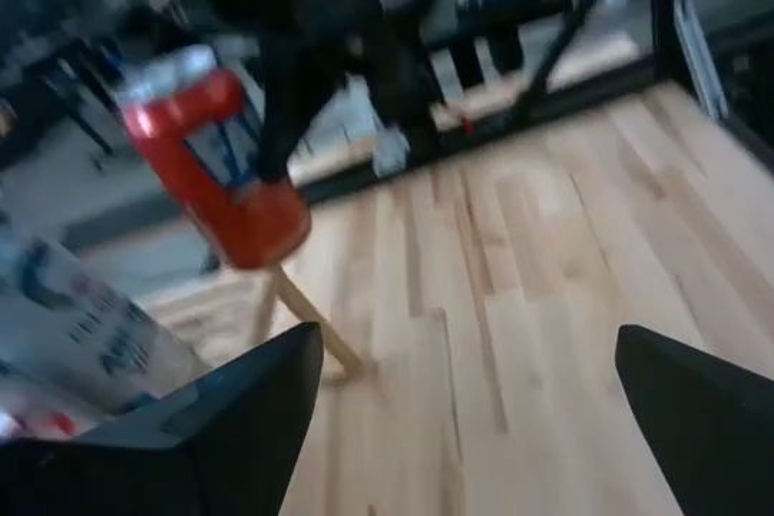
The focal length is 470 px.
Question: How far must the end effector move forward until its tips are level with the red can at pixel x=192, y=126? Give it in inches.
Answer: 5.9in

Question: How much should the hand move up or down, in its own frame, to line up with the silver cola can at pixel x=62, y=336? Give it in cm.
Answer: 5.3cm down

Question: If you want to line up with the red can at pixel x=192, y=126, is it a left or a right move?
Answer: left

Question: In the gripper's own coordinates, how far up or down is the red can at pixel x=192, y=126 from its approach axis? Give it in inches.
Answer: 1.6in up

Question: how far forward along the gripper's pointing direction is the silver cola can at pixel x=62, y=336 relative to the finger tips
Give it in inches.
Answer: 3.9in

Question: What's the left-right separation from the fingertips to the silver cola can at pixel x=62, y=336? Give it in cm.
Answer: 18.6cm to the left

